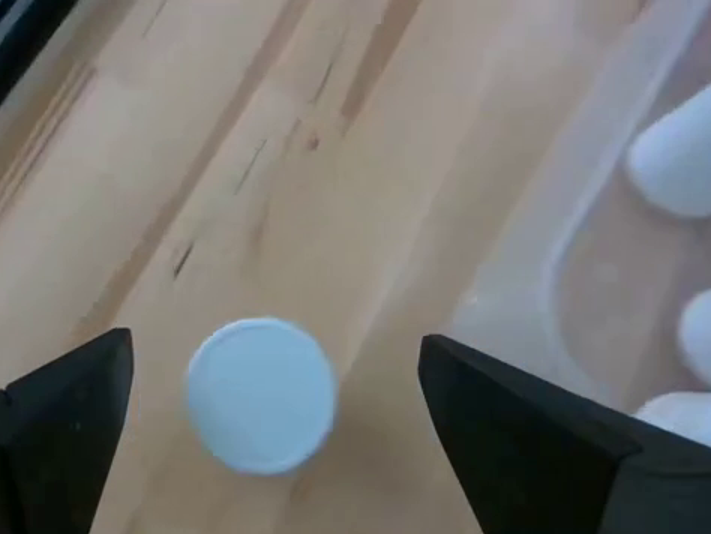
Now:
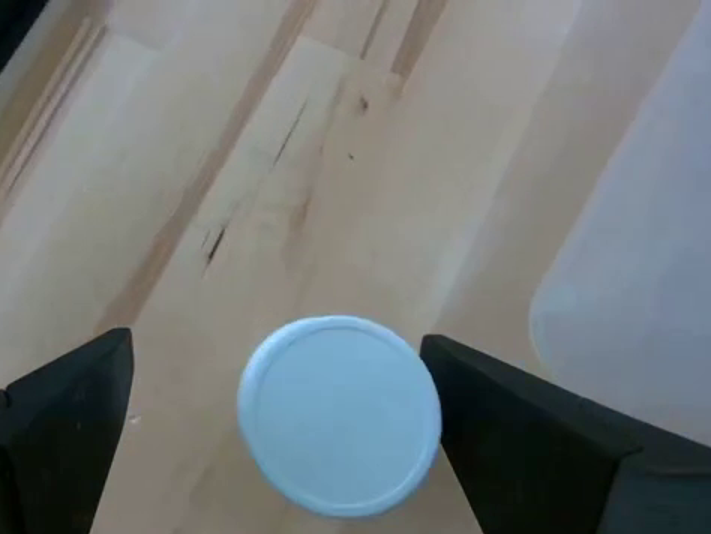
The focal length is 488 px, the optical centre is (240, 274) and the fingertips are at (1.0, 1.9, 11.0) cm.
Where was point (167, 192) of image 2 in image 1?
[143, 213]
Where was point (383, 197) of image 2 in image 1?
[327, 222]
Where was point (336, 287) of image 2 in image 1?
[284, 299]
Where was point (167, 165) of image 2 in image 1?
[144, 189]
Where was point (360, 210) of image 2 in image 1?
[307, 234]
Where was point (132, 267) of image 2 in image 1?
[110, 277]
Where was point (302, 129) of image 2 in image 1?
[260, 162]
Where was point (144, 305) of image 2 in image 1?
[119, 310]
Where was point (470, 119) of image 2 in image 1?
[404, 157]
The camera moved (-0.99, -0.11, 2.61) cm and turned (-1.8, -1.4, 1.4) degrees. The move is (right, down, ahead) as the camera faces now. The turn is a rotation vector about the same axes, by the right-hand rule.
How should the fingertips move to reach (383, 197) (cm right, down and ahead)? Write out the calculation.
Same point in image 1: (327, 222)
Lens distortion: small
With the camera's turn undone = (327, 222) rotated by (1.8, 1.4, -1.4) degrees = (338, 204)
Parallax in x = 338 - 383 = -45 px
Pixels from centre = 338 - 240 = 98 px
Depth = (focal length * move right - pixels from centre * move ahead) / parallax = (488 * (-0.99) - 98 * 2.61) / (-45) = (-483.12 - 255.78) / (-45) = -738.9 / (-45) = 16.4 cm
Right of the camera = (x - centre x) * depth / focal length = (383 - 240) * 16.4 / 488 = 4.8 cm
Down from the camera = (y - centre y) * depth / focal length = (197 - 274) * 16.4 / 488 = -2.6 cm
Offset = (right, down, depth) - fingertips = (4.8, -2.6, 16.4) - (1.0, 1.9, 11.0) = (3.8, -4.5, 5.4) cm
Between the fingers? no
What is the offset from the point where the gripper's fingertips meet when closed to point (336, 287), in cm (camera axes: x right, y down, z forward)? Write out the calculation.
Same point in image 1: (284, 299)
Lens distortion: small
With the camera's turn undone = (284, 299) rotated by (1.8, 1.4, -1.4) degrees = (296, 282)
Parallax in x = 296 - 336 = -40 px
Pixels from centre = 296 - 240 = 56 px
Depth = (focal length * move right - pixels from centre * move ahead) / parallax = (488 * (-0.99) - 56 * 2.61) / (-40) = (-483.12 - 146.16) / (-40) = -629.28 / (-40) = 15.7 cm
Right of the camera = (x - centre x) * depth / focal length = (336 - 240) * 15.7 / 488 = 3.1 cm
Down from the camera = (y - centre y) * depth / focal length = (287 - 274) * 15.7 / 488 = 0.4 cm
Offset = (right, down, depth) - fingertips = (3.1, 0.4, 15.7) - (1.0, 1.9, 11.0) = (2.1, -1.5, 4.7) cm
Between the fingers? no
